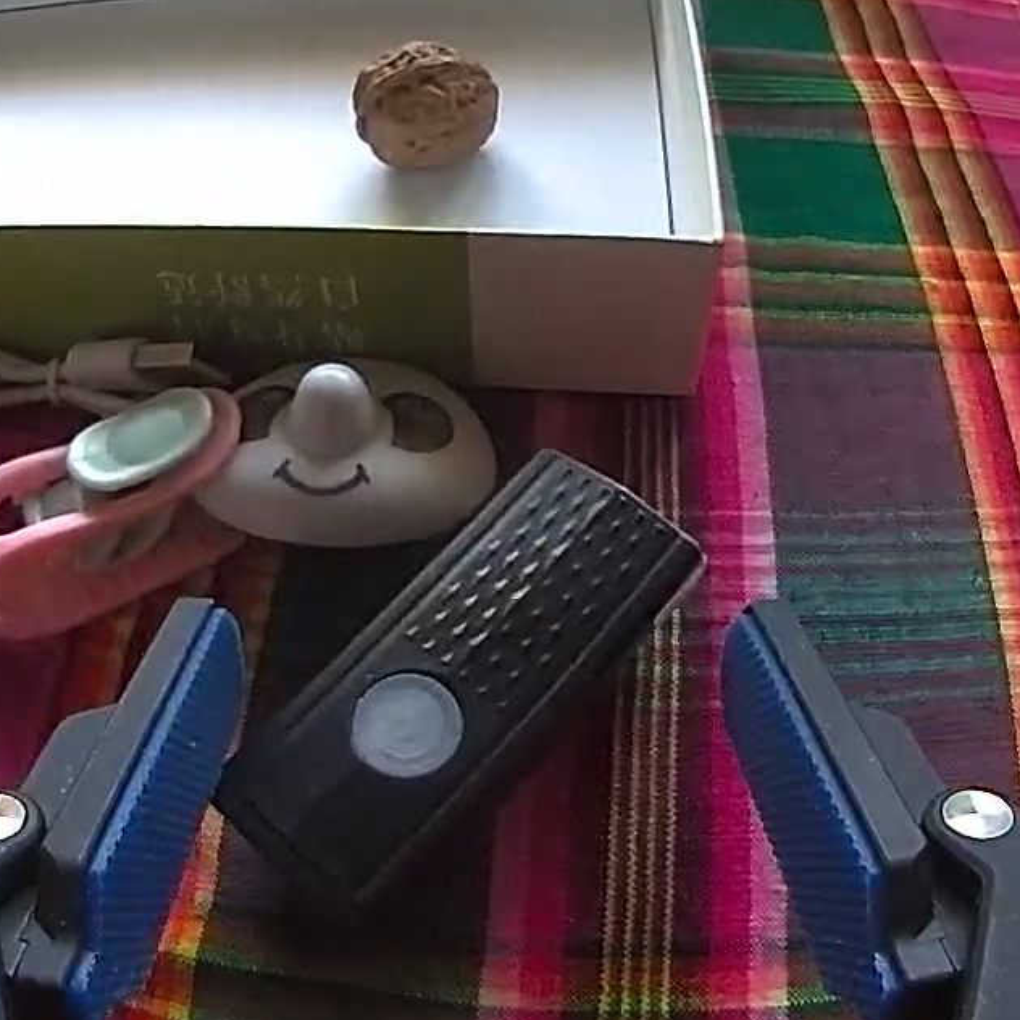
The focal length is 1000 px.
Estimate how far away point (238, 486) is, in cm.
13.5
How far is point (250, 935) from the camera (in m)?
0.111
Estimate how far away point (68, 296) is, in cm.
15.7
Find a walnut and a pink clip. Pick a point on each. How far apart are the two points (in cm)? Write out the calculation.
Walnut: pixel (420, 105), depth ~ 19.1 cm
Pink clip: pixel (54, 572), depth ~ 13.2 cm
Difference in the image plane ~ 9.5 cm
Depth difference = 19.1 - 13.2 = 5.9 cm
Straight-line distance = sqrt(difference in the image plane**2 + depth difference**2) = sqrt(9.5**2 + 5.9**2) = 11.2 cm
